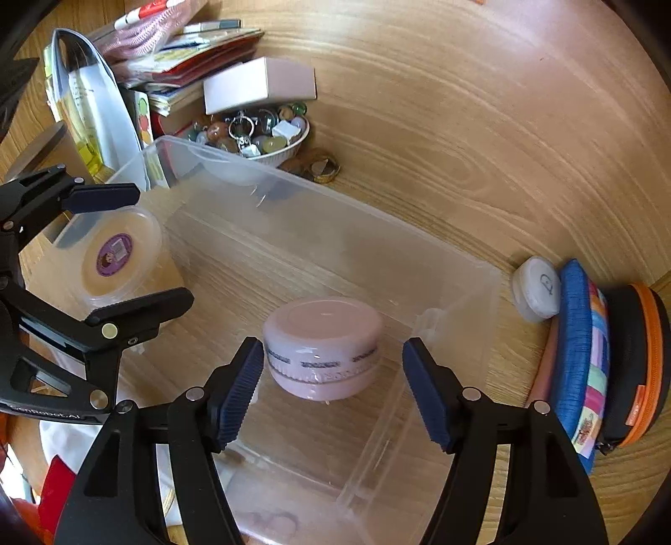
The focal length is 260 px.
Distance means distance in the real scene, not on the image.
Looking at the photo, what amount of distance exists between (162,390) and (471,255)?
0.944 feet

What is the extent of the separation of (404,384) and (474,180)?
0.594 ft

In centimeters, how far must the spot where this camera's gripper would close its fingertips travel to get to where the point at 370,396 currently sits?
5.5

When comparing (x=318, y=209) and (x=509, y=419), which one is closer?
(x=509, y=419)

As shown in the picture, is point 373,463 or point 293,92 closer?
point 373,463

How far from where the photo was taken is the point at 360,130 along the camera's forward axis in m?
0.210

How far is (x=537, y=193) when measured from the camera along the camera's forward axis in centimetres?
16.5

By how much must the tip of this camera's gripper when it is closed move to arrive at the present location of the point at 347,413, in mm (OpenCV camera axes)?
(9, 49, 20)

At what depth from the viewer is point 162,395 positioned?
0.134m

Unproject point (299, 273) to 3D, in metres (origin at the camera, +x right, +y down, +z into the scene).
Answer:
(-0.024, -0.004, 0.191)

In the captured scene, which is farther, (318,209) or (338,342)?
(318,209)

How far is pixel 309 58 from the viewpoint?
6.60 inches

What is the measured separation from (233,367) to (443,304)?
0.137 m

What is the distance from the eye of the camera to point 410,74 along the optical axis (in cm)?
14.9

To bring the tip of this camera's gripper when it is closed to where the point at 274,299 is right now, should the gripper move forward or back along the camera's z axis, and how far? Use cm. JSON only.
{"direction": "forward", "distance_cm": 5.0}

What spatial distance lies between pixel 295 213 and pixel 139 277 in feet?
0.334

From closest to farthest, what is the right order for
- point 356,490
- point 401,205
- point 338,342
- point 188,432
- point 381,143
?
1. point 188,432
2. point 338,342
3. point 356,490
4. point 381,143
5. point 401,205

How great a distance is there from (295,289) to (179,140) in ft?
0.474

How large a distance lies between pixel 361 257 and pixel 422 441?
0.443ft

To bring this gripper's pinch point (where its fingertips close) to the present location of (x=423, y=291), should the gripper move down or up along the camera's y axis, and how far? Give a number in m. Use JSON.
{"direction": "up", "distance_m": 0.028}

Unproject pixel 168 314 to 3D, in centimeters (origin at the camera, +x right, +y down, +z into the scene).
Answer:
(-7.5, 1.6, 10.1)

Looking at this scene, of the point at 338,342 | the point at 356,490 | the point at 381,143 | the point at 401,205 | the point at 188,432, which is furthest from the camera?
the point at 401,205

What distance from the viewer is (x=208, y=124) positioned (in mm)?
183

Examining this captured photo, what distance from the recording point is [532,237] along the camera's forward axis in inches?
7.82

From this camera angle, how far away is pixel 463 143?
0.174 m

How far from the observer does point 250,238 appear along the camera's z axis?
0.655 ft

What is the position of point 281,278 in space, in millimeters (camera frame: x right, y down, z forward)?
(-37, -1, 188)
